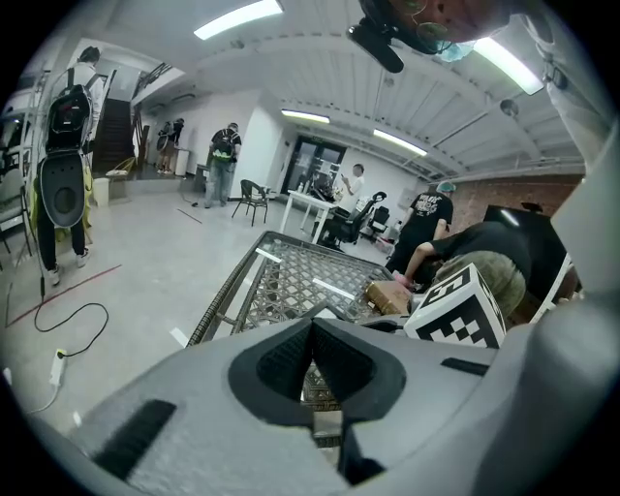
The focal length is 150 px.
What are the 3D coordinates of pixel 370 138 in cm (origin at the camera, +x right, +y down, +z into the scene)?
(162.7, -290.4, 321.6)

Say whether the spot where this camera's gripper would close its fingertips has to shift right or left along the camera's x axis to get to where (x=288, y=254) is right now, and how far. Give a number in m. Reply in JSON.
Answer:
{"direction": "left", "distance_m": 0.082}

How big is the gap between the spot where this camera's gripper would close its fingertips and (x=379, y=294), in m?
0.328

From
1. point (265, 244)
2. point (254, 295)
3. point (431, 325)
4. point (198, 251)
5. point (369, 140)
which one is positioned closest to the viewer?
point (431, 325)

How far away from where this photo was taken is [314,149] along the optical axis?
4374 millimetres

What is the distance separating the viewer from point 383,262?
3.027 meters

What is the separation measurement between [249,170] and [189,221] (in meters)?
2.278

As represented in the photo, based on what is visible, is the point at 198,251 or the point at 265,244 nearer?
the point at 265,244

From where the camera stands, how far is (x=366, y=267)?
636mm

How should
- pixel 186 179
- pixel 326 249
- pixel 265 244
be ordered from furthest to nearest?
1. pixel 186 179
2. pixel 326 249
3. pixel 265 244

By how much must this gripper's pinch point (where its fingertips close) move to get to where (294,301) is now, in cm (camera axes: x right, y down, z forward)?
(-4.1, 7.1, 20.5)

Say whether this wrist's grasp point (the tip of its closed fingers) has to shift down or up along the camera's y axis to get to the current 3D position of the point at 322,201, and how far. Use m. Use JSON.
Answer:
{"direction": "up", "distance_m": 0.633}

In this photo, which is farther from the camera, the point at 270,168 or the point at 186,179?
the point at 270,168

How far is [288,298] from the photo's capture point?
31.6 centimetres

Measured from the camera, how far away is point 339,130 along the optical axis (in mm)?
3369

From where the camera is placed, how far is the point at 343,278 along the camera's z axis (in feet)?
1.594

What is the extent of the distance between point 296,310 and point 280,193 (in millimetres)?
5394

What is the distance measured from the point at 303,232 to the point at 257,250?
245.8cm

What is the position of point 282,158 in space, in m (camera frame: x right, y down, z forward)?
(-0.917, -2.984, 4.465)

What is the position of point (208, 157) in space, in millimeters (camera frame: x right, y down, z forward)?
(-2447, -2171, 2816)

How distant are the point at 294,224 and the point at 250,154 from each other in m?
2.067

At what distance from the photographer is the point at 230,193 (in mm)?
3076

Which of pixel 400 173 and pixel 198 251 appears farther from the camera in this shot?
pixel 400 173

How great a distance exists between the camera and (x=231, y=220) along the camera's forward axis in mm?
2222

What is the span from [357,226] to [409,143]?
85.74 inches

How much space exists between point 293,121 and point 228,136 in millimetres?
2582

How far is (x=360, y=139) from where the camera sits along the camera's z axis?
337.6 centimetres
